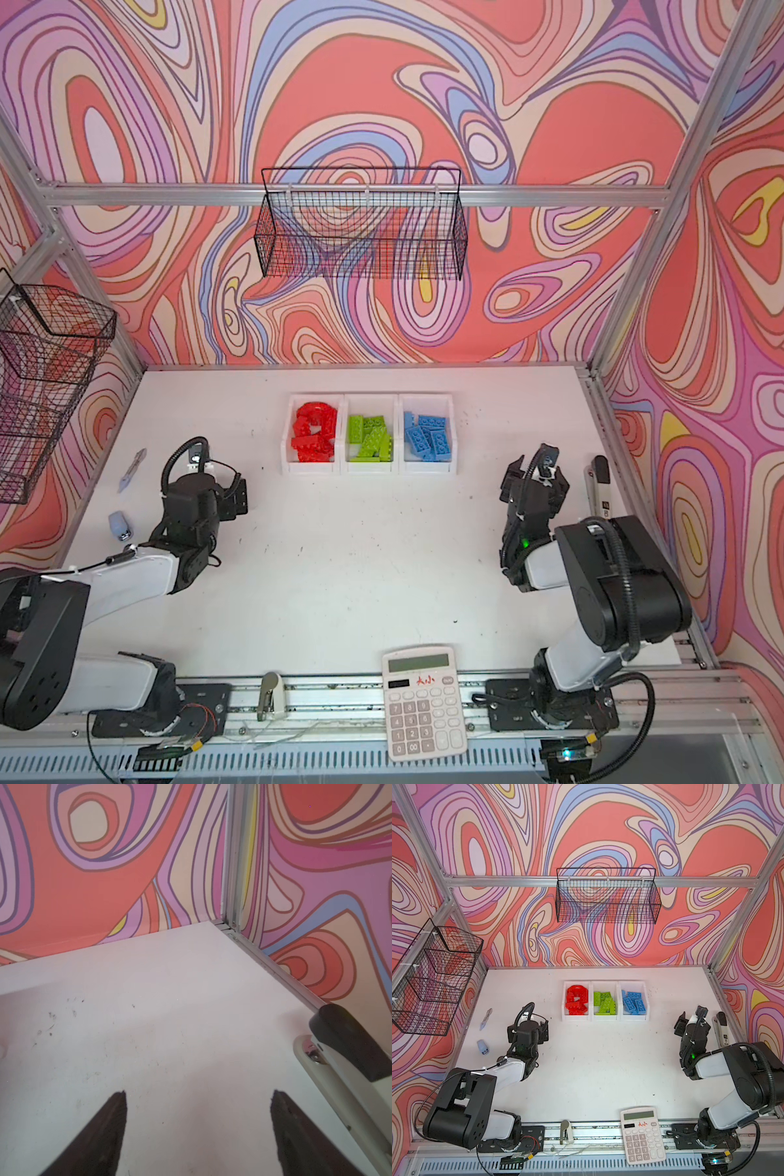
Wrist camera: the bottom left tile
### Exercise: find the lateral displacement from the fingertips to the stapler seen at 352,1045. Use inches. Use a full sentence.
Centering the tool tip on the stapler seen at 352,1045 calls for a sideways translation of 4.9 in right.

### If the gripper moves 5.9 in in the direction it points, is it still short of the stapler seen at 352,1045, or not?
Nope.

